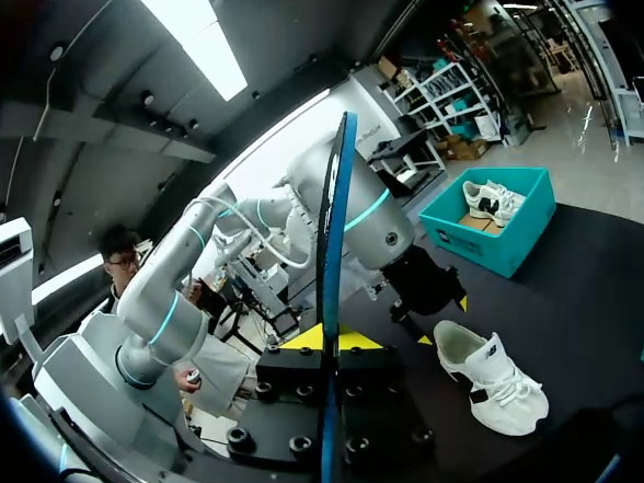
| depth reading for the surface at (157,169) (meters) | 3.45 |
| nearest to cam (the surface at (433,400)|the surface at (277,127)) | surface at (433,400) |
| measured depth of the surface at (516,159) (meters) | 1.94 |
